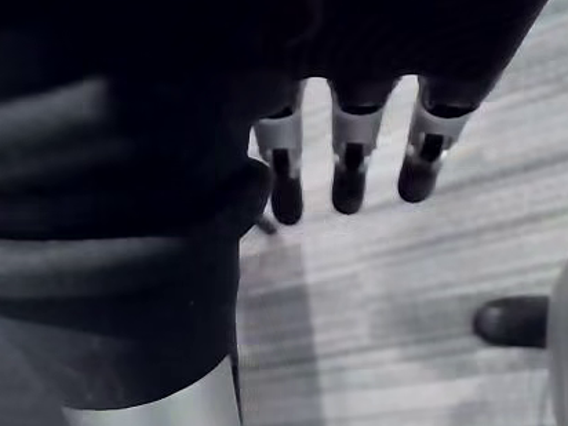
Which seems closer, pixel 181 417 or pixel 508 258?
pixel 181 417

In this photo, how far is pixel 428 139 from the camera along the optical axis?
14.4cm

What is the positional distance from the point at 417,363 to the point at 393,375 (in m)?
0.037

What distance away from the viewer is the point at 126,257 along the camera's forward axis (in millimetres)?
54

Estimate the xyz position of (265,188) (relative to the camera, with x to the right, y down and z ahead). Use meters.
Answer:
(-0.003, -0.004, 0.068)

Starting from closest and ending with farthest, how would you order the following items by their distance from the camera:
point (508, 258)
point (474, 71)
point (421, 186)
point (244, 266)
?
1. point (474, 71)
2. point (421, 186)
3. point (508, 258)
4. point (244, 266)

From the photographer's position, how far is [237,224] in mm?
62

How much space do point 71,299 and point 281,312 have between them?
1.953 feet

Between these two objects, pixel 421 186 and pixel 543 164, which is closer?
pixel 421 186

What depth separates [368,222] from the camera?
606mm

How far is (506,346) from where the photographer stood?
48.3 cm

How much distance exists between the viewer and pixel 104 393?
60 mm

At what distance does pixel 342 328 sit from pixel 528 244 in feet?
0.906

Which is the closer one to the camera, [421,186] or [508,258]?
[421,186]

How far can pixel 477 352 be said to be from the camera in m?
0.496

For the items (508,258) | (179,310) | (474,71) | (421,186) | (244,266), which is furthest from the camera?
(244,266)

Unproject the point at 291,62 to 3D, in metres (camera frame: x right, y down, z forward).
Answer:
(0.001, -0.020, 0.060)

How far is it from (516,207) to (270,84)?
0.560 m

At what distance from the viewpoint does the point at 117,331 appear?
0.057 meters

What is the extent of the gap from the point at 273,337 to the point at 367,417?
0.183 m

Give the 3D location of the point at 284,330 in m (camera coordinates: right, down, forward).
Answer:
(0.001, 0.178, 0.623)

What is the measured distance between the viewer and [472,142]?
57.1cm

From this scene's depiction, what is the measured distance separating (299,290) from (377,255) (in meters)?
0.130
